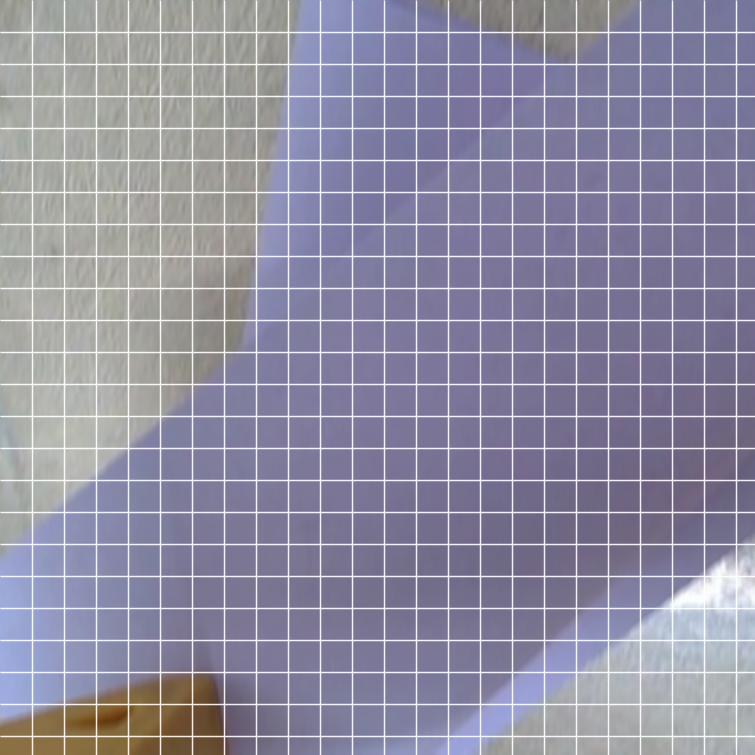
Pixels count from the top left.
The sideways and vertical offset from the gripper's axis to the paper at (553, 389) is 0.004 m right and 0.040 m up.
